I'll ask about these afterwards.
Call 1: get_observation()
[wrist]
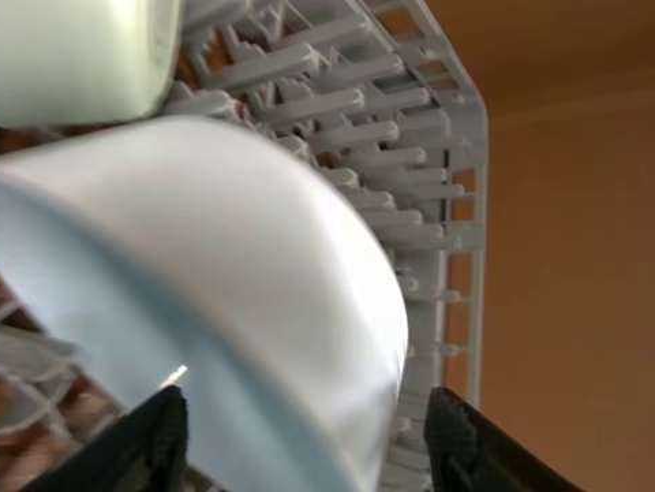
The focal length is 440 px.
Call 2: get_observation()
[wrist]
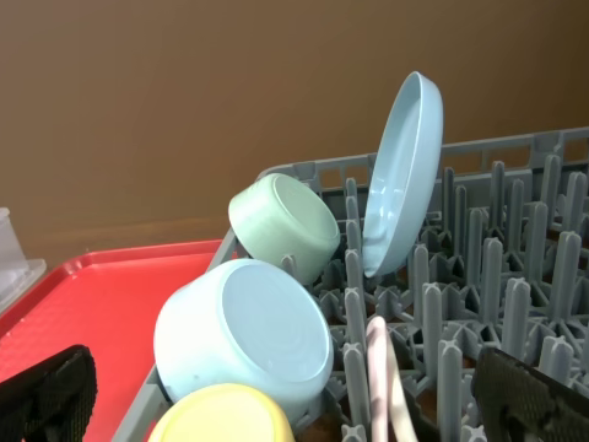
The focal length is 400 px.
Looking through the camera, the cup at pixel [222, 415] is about 16.2 centimeters away.
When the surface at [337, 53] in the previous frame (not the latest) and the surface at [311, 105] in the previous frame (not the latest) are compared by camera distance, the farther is the surface at [337, 53] in the previous frame (not the latest).
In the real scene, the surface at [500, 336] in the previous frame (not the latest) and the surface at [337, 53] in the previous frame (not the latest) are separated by 47.4 centimeters, point to point.
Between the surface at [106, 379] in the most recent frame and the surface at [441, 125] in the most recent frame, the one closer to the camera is the surface at [441, 125] in the most recent frame.
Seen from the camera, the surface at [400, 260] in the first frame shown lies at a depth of 50.5 centimeters.
